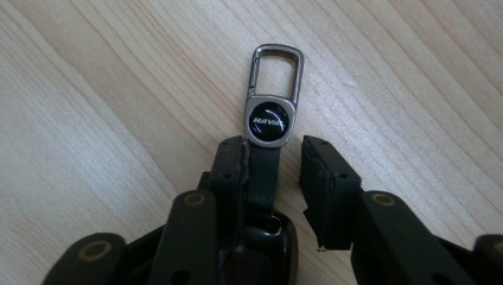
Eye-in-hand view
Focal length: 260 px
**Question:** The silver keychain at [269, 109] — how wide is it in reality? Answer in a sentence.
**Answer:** The silver keychain at [269, 109] measures 0.020 m across.

